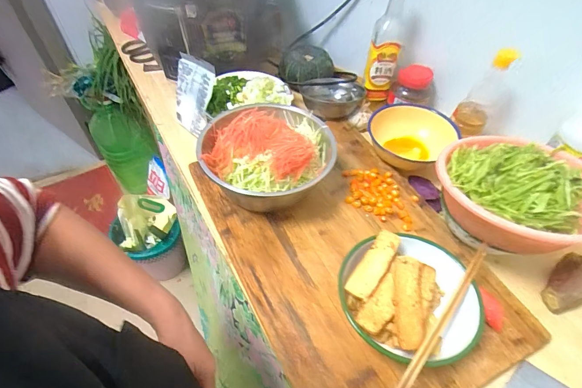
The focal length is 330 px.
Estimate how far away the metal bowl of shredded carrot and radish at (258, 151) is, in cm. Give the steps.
Edges: (196, 152), (336, 152)
Physical size ~ 24.0 cm
Size in pixels = 336 - 196 = 140 px
Depth = focal length * physical size / size in pixels = 330 * 24.0 / 140 = 56.6 cm
